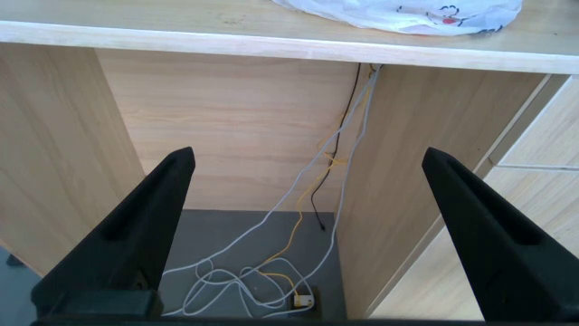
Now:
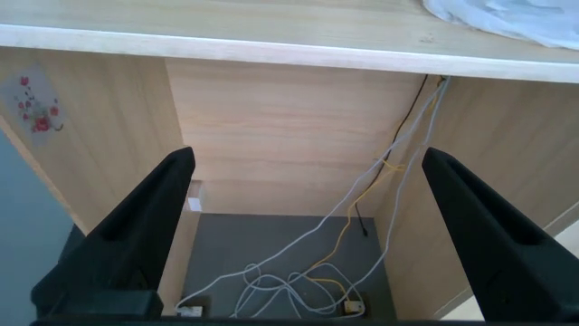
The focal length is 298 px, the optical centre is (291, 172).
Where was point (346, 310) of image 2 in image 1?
[295, 304]
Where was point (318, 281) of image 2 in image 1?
[270, 275]
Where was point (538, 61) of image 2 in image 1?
[320, 36]
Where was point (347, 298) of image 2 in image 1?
[295, 292]
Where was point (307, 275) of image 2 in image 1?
[259, 270]
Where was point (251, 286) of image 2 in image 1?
[201, 280]
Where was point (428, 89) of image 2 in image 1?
[362, 80]
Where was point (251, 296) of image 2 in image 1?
[200, 290]
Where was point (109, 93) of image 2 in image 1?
[6, 84]
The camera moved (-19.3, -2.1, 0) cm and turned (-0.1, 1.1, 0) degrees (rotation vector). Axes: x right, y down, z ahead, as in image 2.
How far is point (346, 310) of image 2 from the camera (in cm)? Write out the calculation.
Match in image 1: (295, 304)
Lens distortion: small
With the camera's turn undone = (295, 304) rotated by (0.1, -1.1, 0) degrees = (289, 303)
Disparity in x = 289 - 346 = -57 px
Pixels from centre = 289 - 291 = -2 px
Depth = (focal length * move right - pixels from centre * move ahead) / disparity = (298 * (-19.3) - (-2) * 0) / (-57) = (-5751.4 - 0) / (-57) = -5751.4 / (-57) = 100.9 cm
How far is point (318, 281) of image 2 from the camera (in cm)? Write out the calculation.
Match in image 1: (270, 275)
Lens distortion: small
With the camera's turn undone = (270, 275) rotated by (0.1, -1.1, 0) degrees = (264, 275)
Disparity in x = 264 - 318 = -54 px
Pixels from centre = 264 - 291 = -27 px
Depth = (focal length * move right - pixels from centre * move ahead) / disparity = (298 * (-19.3) - (-27) * 0) / (-54) = (-5751.4 - 0) / (-54) = -5751.4 / (-54) = 106.5 cm
